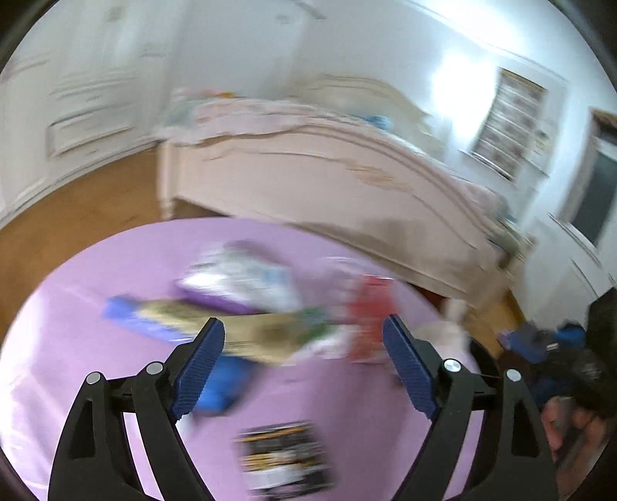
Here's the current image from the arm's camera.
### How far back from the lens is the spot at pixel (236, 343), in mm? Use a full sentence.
The estimated depth of the spot at pixel (236, 343) from the camera is 158 mm.

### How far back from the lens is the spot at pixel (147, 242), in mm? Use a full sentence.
The estimated depth of the spot at pixel (147, 242) from the camera is 248 mm.

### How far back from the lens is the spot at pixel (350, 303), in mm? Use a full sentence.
The estimated depth of the spot at pixel (350, 303) from the camera is 271 mm.

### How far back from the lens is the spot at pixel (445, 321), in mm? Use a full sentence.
The estimated depth of the spot at pixel (445, 321) from the camera is 221 mm.

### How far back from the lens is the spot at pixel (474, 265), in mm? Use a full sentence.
The estimated depth of the spot at pixel (474, 265) from the camera is 987 mm.

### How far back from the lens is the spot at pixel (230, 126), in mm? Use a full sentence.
The estimated depth of the spot at pixel (230, 126) from the camera is 771 mm.

